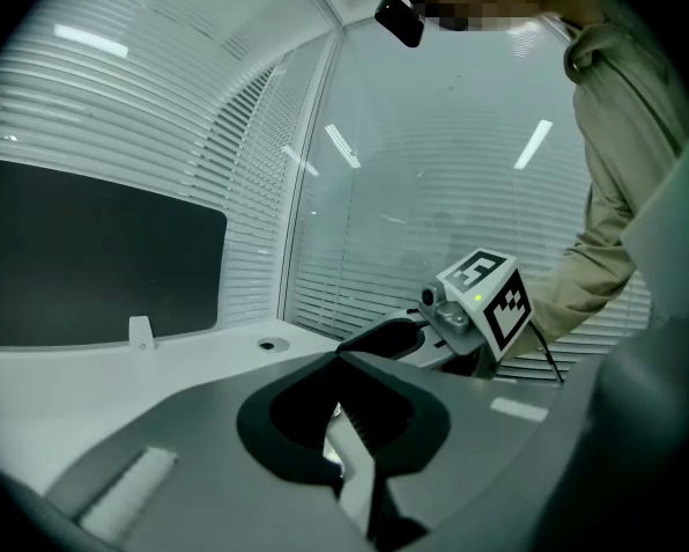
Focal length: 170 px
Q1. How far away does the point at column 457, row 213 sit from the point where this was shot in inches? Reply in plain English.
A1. Roughly 13.5 inches.

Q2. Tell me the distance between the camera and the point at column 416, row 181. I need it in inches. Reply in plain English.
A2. 15.0 inches or so.

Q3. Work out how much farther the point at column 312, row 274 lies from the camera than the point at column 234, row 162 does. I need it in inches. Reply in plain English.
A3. Depth difference is 7.4 inches.

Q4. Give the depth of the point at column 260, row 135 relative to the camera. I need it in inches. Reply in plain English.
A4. Depth: 14.4 inches.

